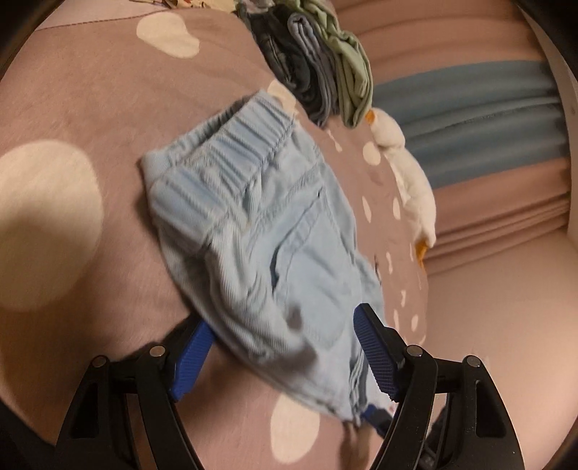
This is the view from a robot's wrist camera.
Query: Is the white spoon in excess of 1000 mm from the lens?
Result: No white spoon in this image.
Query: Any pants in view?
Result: Yep.
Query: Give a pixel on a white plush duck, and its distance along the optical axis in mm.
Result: column 408, row 174, 755 mm
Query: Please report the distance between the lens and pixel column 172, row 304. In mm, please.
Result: 89
